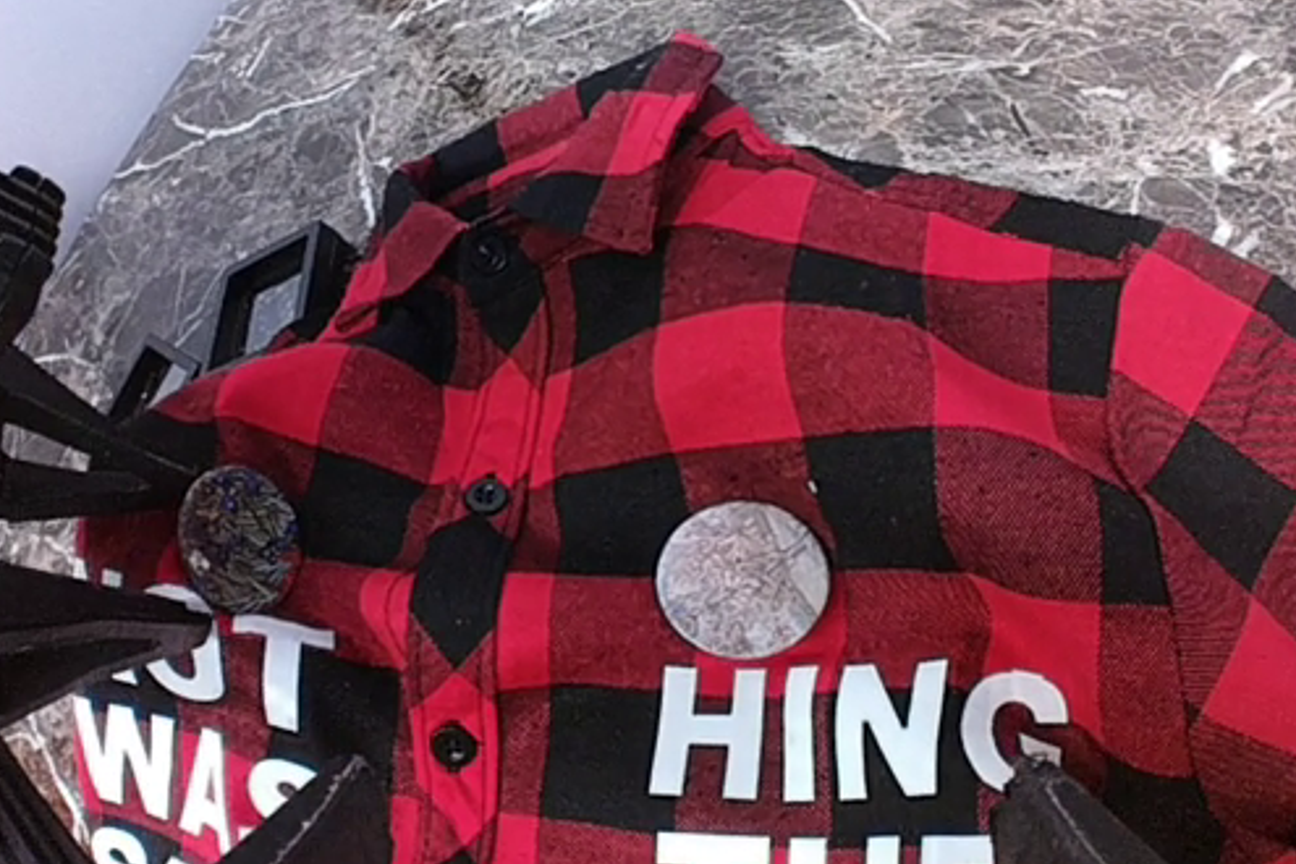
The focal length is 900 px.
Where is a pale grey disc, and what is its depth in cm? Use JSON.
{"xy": [744, 569], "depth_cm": 22.3}
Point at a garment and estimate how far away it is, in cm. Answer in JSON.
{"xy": [1116, 490], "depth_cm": 18.4}
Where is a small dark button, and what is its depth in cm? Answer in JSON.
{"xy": [451, 744], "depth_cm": 22.2}
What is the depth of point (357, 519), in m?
0.259
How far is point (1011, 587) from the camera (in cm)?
18.6
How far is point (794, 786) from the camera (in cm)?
19.6
